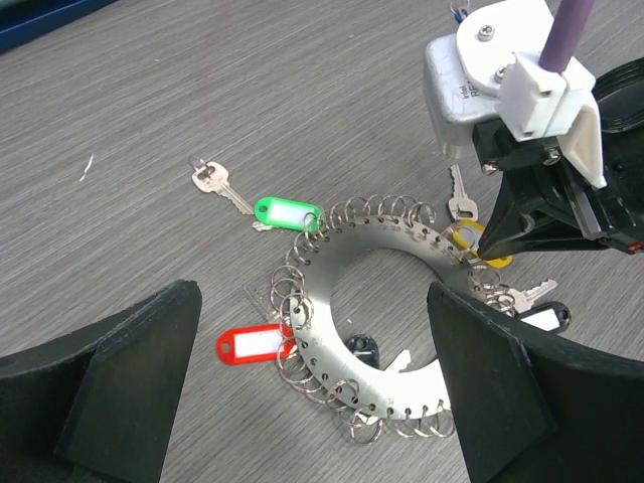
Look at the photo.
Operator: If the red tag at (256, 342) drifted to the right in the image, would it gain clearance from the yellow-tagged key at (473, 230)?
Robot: no
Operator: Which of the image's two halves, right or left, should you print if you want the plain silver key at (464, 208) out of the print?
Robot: left
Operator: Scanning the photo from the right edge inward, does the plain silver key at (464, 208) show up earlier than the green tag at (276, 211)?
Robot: yes
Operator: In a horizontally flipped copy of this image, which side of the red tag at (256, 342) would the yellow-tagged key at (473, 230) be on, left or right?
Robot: left
